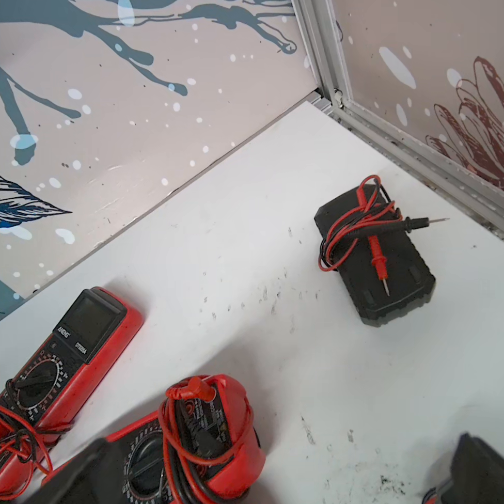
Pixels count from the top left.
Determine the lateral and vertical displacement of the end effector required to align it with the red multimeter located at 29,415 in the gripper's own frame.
9.8 in to the left / 7.5 in down.
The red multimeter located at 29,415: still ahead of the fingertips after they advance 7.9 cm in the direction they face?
Yes.
